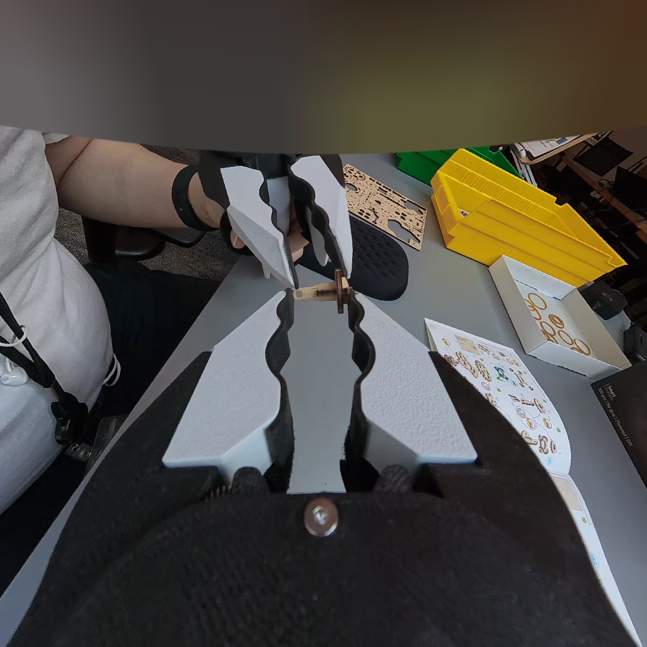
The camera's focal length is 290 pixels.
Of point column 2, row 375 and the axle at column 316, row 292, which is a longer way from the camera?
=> point column 2, row 375
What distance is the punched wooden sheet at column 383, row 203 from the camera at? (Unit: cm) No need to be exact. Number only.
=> 51
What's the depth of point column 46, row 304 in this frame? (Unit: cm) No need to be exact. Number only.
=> 22
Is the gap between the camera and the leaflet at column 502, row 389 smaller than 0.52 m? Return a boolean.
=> true
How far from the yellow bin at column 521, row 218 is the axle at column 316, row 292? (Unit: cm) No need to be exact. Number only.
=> 44
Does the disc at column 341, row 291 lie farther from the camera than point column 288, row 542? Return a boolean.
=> true
